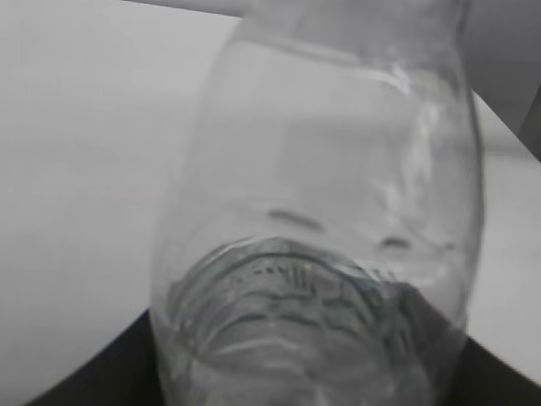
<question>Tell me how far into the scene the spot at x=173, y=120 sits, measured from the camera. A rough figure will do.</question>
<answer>~343 mm</answer>
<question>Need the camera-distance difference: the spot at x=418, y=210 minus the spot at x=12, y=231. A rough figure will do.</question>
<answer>~63 mm</answer>
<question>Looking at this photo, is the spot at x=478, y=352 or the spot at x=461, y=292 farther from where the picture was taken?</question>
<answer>the spot at x=461, y=292</answer>
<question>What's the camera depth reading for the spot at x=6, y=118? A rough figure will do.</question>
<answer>~315 mm</answer>
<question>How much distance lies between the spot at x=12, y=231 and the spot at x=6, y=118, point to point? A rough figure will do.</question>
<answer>~126 mm</answer>
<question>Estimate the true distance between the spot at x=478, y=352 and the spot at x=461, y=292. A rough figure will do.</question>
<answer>~161 mm</answer>
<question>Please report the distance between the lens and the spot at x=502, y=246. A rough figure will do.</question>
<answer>~262 mm</answer>
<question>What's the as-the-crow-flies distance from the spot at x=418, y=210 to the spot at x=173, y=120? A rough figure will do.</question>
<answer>~189 mm</answer>
